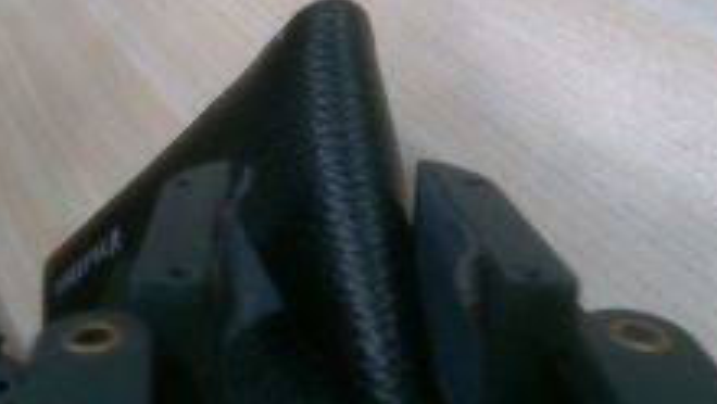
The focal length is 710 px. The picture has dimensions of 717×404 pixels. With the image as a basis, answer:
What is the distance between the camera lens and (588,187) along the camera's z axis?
5.25 inches

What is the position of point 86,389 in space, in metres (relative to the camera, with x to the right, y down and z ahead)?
(-0.024, 0.016, 0.060)

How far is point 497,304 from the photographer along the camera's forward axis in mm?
75

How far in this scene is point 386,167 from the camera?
103 mm

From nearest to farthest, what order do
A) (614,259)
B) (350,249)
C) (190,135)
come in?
(350,249)
(614,259)
(190,135)

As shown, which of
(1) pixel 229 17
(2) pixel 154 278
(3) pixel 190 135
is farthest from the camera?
(1) pixel 229 17

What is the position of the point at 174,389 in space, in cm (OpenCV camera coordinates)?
(-1.9, 1.9, 7.2)

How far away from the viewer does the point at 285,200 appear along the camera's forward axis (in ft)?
0.349

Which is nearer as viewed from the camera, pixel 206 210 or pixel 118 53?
pixel 206 210

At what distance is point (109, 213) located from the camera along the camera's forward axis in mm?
168

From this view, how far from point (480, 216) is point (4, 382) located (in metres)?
0.126

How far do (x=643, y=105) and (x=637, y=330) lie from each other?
70mm

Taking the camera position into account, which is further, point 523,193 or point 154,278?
point 523,193

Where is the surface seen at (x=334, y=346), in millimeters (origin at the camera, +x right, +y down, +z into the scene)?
(-3, 18, 90)

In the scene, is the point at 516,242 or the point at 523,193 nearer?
the point at 516,242

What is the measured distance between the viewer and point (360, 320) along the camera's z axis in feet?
0.295

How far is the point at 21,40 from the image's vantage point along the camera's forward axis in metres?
0.239

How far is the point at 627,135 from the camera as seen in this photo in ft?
0.437

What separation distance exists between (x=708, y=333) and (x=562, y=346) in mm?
56

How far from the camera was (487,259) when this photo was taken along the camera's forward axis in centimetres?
7.8

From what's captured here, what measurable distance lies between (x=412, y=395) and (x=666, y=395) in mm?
29

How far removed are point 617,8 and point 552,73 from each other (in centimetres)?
1.7
